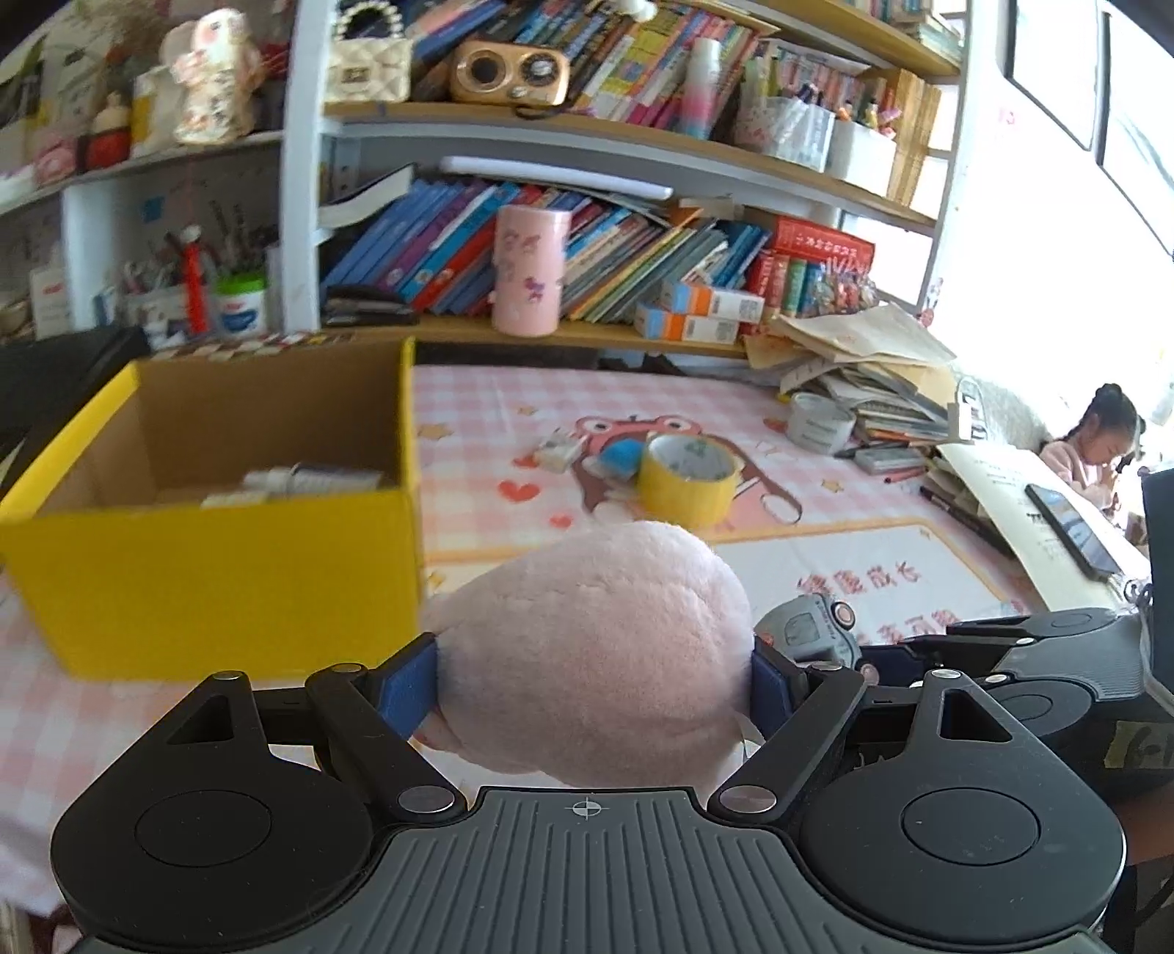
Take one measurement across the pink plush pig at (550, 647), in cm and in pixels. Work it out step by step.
True span ~ 7.4 cm
Edge pixels: (435, 635), (751, 668)
Apparent span = sqrt((751 - 435)**2 + (668 - 635)**2) = 318 px
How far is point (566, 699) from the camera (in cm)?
11.2
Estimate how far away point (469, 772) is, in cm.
22.4
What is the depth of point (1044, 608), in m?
0.39
